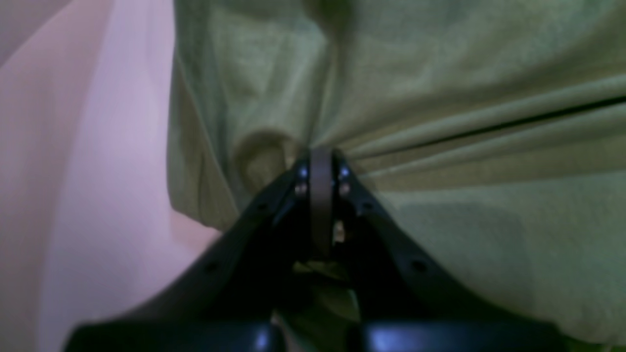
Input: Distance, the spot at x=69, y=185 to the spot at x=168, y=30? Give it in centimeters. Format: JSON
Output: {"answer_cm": 9.4}
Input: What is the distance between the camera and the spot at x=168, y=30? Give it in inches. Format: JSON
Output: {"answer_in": 4.8}
